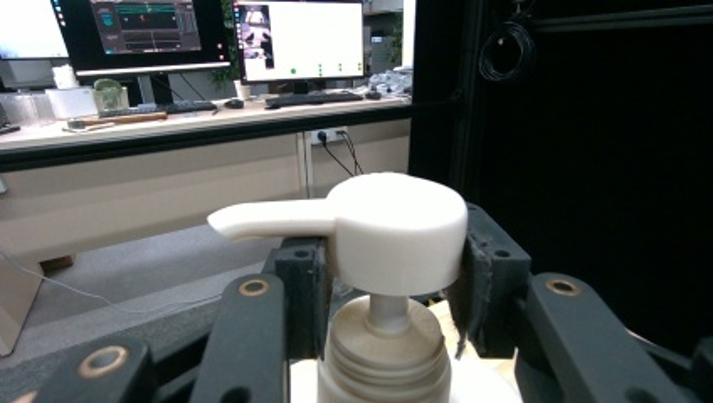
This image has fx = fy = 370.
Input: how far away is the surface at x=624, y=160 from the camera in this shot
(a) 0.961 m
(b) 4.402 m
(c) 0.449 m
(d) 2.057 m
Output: (a)
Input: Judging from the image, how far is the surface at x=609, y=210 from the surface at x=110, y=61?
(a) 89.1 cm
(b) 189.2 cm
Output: (b)
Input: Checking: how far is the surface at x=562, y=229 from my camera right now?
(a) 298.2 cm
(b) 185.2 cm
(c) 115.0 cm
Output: (c)
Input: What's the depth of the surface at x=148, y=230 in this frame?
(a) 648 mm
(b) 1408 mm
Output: (b)
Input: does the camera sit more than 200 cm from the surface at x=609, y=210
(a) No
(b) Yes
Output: (a)
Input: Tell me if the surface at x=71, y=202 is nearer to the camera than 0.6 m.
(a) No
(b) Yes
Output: (a)
